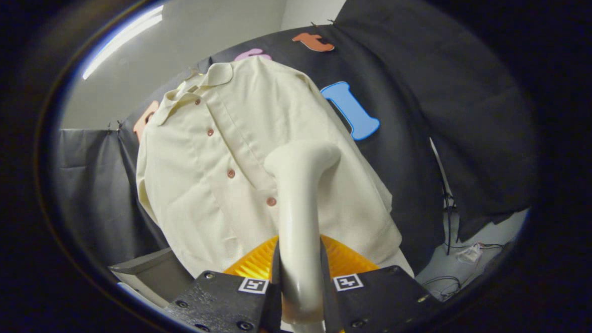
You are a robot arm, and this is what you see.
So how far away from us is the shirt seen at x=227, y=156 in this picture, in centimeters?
25.3
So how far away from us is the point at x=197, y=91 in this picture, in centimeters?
28.4
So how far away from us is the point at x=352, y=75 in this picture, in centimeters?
64.9
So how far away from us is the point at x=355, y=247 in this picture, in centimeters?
20.6
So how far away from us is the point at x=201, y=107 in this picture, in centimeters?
27.8
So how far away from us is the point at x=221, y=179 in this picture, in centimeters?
24.6
